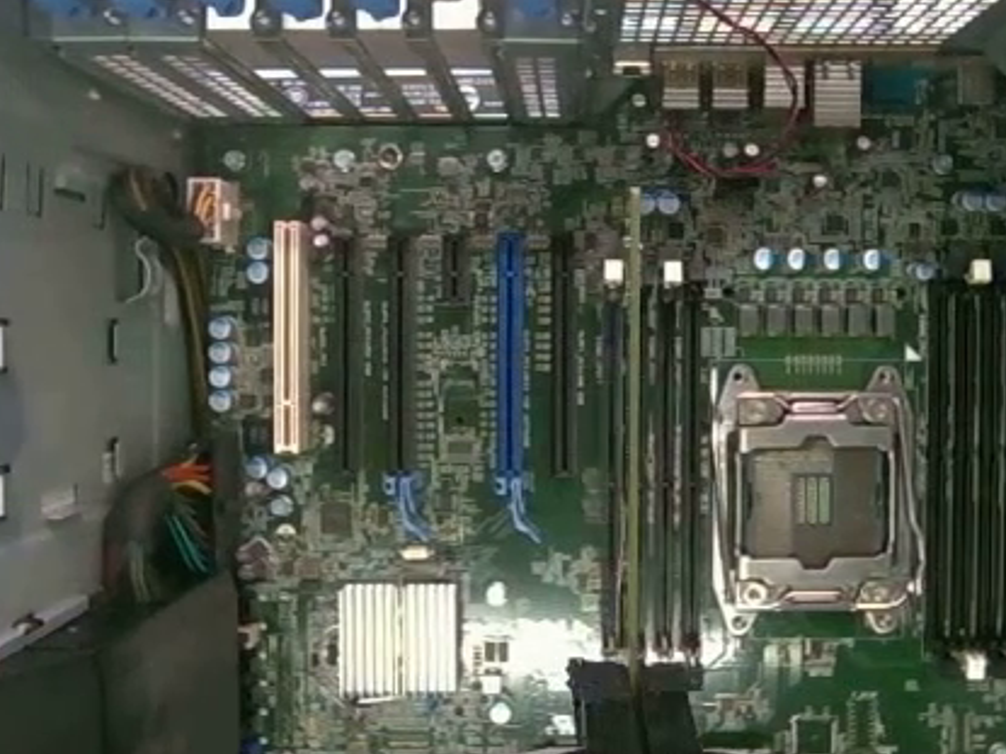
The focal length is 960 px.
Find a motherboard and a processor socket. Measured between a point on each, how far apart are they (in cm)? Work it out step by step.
Motherboard: at (665, 381), depth ~ 36.3 cm
Processor socket: at (815, 466), depth ~ 36.2 cm
Offset across the image ~ 6.5 cm
Depth offset = 36.3 - 36.2 = 0.1 cm
Total distance = sqrt(offset across the image**2 + depth offset**2) = sqrt(6.5**2 + 0.1**2) = 6.5 cm
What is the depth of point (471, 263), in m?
0.36
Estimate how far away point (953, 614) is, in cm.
36.3
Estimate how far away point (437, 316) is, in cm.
36.3
